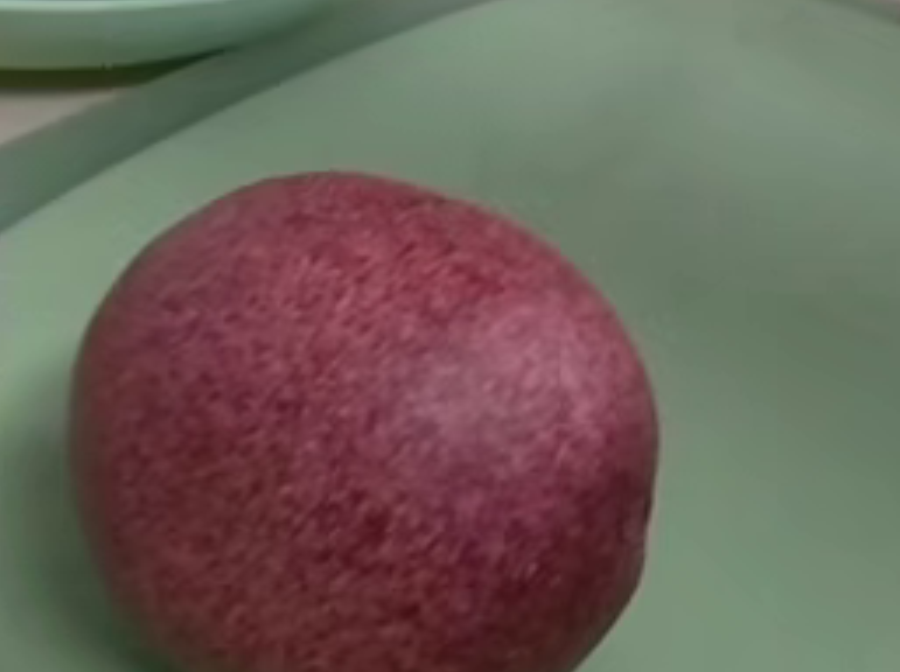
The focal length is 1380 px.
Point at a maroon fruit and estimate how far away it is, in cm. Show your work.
Location: (365, 414)
Edges: (73, 421), (650, 493)
Apparent span = sqrt((650 - 73)^2 + (493 - 421)^2) = 581 px
Real span ≈ 5.7 cm
Distance from the camera = focal length * real span / apparent span = 1380 * 5.7 / 581 = 13.5 cm
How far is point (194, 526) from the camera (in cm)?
12.8
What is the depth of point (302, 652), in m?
0.12
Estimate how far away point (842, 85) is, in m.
0.31
